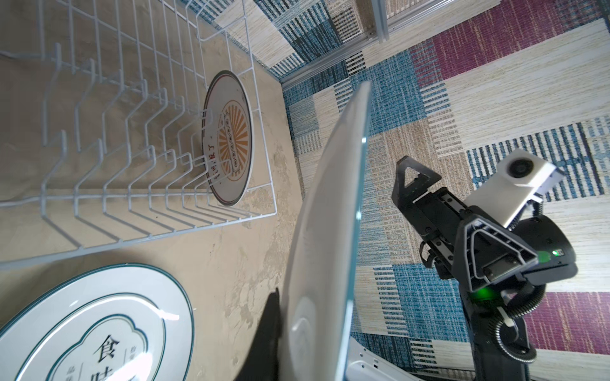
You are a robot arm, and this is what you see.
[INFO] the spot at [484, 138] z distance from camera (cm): 58
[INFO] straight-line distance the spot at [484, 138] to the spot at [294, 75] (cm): 64
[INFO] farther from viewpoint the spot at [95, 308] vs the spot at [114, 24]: spot at [114, 24]
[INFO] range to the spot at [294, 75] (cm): 83
